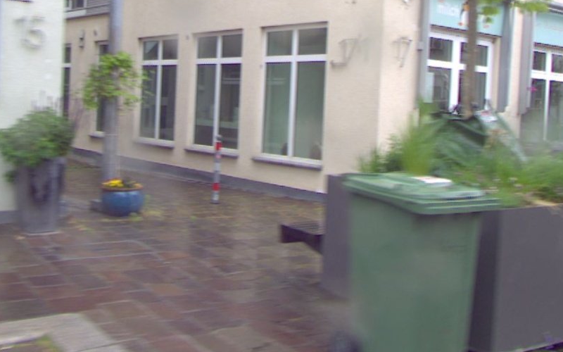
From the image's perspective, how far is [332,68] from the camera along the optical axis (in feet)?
32.2

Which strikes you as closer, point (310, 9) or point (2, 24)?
point (2, 24)

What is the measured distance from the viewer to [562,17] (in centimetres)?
1252

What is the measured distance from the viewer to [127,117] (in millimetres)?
13898

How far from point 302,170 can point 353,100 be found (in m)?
1.36

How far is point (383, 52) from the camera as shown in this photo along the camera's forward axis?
369 inches

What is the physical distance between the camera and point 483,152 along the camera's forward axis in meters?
4.66

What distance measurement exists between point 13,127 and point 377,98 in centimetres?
490

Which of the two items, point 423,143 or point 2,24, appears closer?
point 423,143

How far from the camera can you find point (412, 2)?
9674 mm

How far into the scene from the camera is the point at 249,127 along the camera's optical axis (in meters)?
11.2

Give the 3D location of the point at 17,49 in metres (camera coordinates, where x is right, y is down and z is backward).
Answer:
(-2.75, -1.25, -6.89)

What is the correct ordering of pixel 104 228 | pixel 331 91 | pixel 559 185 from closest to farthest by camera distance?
pixel 559 185
pixel 104 228
pixel 331 91

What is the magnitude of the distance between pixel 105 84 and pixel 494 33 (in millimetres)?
6331

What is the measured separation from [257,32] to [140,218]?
424 centimetres

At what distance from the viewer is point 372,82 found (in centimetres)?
937

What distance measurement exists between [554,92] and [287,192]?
8.05 meters

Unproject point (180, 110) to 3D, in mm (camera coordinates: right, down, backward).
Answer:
(-1860, -1148, -12537)

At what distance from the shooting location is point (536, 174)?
15.0 feet

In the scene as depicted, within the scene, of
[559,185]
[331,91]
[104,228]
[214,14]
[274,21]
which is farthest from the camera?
[214,14]

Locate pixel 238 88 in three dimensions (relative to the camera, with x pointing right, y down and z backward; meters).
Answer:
(-0.71, -1.38, -11.26)

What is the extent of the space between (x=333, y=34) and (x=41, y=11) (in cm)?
428

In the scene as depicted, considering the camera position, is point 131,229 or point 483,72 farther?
point 483,72
